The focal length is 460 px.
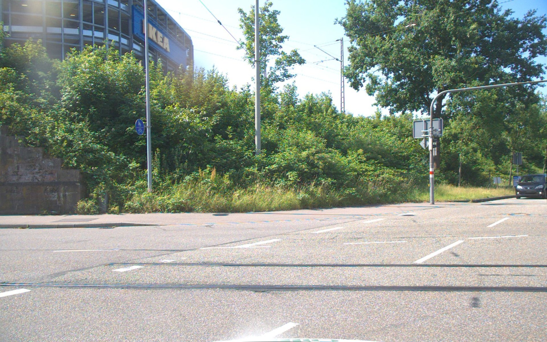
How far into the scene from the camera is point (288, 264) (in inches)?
303

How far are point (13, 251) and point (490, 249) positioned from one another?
9.71 meters

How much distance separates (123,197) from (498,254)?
45.6 feet

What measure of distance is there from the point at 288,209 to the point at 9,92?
13247 millimetres

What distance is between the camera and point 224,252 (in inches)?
355

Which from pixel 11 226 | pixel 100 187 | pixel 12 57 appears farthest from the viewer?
pixel 12 57

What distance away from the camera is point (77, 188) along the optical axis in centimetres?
1773

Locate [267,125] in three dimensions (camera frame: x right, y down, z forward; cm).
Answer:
(-62, -236, 2684)

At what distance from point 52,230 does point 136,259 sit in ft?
23.7

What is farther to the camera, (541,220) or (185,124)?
(185,124)

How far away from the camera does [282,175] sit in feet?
68.2

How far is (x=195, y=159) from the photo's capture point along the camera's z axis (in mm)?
20438

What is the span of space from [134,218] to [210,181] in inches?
147

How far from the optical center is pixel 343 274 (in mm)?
6832

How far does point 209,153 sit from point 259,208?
3915 mm

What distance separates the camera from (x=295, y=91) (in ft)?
119

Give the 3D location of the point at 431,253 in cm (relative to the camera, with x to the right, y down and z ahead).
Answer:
(278, 148, 834)

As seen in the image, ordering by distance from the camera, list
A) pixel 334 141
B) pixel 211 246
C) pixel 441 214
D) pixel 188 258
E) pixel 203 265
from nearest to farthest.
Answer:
1. pixel 203 265
2. pixel 188 258
3. pixel 211 246
4. pixel 441 214
5. pixel 334 141

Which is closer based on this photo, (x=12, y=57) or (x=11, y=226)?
(x=11, y=226)

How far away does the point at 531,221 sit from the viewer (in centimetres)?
1345

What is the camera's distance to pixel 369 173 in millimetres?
24400

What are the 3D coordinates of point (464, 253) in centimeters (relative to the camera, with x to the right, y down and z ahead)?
(341, 148, 840)

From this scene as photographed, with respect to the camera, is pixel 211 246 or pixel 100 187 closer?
pixel 211 246
